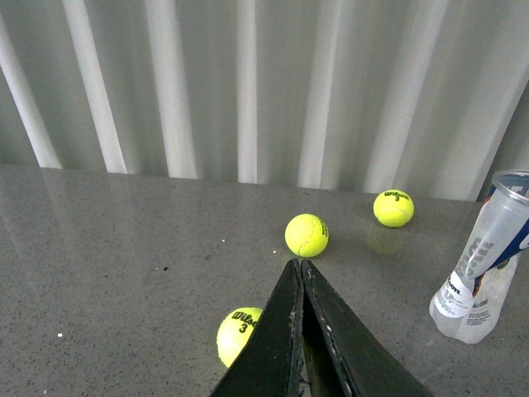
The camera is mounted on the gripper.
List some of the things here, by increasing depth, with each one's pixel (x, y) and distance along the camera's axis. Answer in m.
1. yellow tennis ball: [235, 332]; 0.333 m
2. clear plastic tennis ball can: [467, 306]; 0.365 m
3. yellow tennis ball: [307, 235]; 0.491 m
4. yellow tennis ball: [393, 208]; 0.579 m

